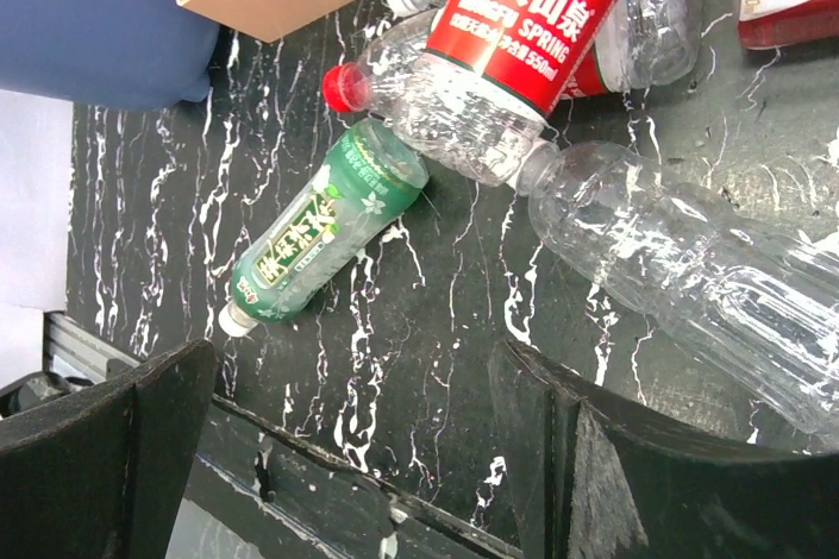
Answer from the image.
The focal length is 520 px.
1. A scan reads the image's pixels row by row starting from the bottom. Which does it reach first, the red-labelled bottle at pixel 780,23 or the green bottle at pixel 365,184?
the green bottle
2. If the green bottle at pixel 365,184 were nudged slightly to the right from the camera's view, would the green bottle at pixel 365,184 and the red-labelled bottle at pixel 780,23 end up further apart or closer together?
closer together
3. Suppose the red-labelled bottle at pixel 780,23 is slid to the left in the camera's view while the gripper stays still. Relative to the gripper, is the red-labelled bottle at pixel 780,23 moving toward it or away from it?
toward it
